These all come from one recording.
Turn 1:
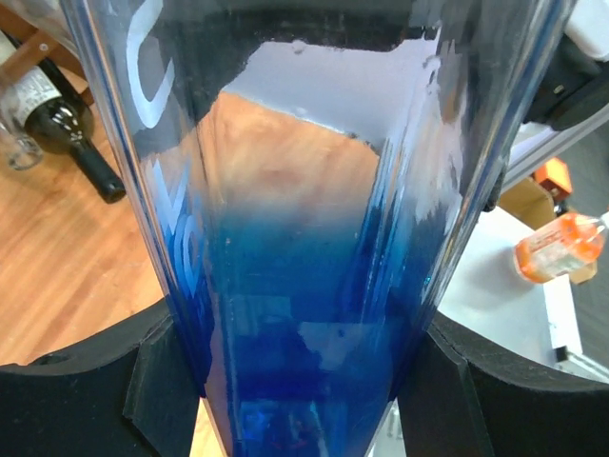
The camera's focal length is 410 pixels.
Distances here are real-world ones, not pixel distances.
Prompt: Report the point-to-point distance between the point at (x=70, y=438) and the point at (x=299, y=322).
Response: It comes to 0.048 meters.

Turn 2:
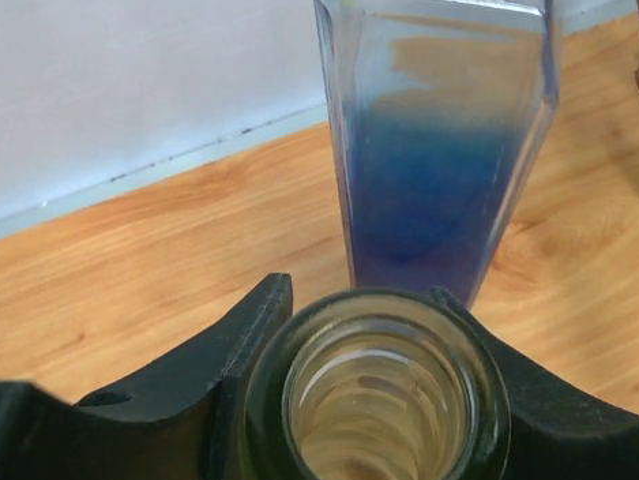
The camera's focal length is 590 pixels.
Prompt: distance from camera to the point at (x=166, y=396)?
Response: 0.079 meters.

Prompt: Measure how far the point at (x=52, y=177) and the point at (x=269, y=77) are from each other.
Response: Roughly 0.171 meters in a straight line.

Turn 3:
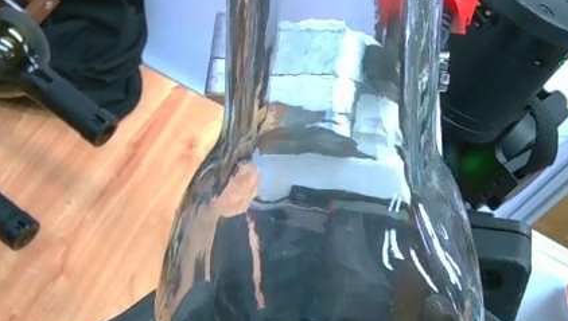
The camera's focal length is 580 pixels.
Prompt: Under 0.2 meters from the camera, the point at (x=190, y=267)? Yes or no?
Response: yes

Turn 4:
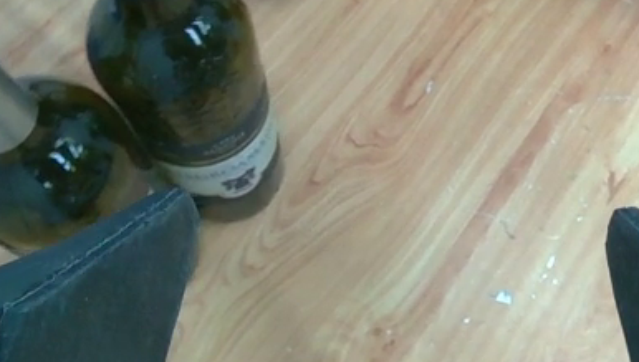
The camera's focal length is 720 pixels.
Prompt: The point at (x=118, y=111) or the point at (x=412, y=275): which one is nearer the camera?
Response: That's the point at (x=118, y=111).

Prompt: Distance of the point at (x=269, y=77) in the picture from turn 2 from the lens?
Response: The point at (x=269, y=77) in the picture from turn 2 sits about 0.423 meters away.

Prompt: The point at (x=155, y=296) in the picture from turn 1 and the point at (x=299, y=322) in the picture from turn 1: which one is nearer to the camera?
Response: It's the point at (x=299, y=322) in the picture from turn 1.

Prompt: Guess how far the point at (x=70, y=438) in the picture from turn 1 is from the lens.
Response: It's roughly 0.059 meters from the lens.

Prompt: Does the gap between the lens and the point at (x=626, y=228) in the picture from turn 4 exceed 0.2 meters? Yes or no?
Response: no

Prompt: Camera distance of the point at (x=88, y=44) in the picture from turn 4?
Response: The point at (x=88, y=44) in the picture from turn 4 sits about 0.313 meters away.

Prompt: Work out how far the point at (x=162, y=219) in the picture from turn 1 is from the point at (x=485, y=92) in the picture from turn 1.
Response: That's roughly 0.060 meters.

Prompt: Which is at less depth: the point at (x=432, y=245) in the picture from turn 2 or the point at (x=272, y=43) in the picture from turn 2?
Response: It looks like the point at (x=432, y=245) in the picture from turn 2 is nearer.

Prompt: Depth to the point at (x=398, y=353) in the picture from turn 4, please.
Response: Approximately 0.460 meters.

